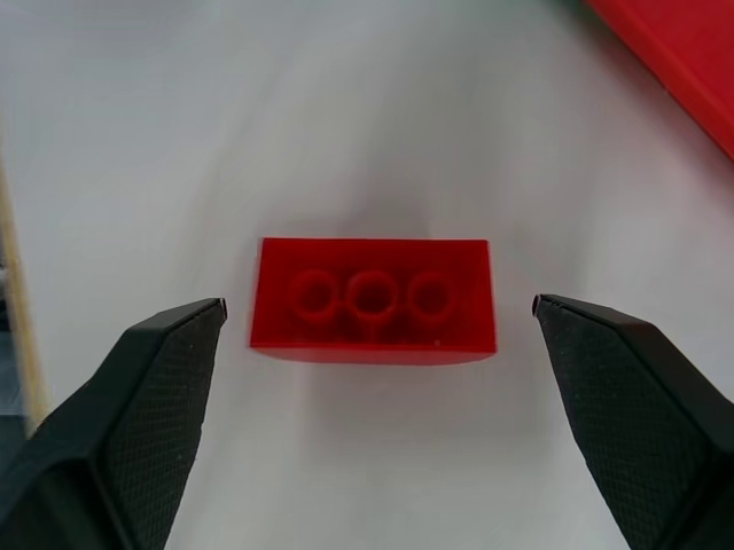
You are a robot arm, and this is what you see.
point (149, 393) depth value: 6.6 centimetres
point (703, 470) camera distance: 5.7 centimetres
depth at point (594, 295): 14.3 centimetres
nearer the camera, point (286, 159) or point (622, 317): point (622, 317)
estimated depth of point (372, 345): 11.7 centimetres
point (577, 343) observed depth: 8.5 centimetres
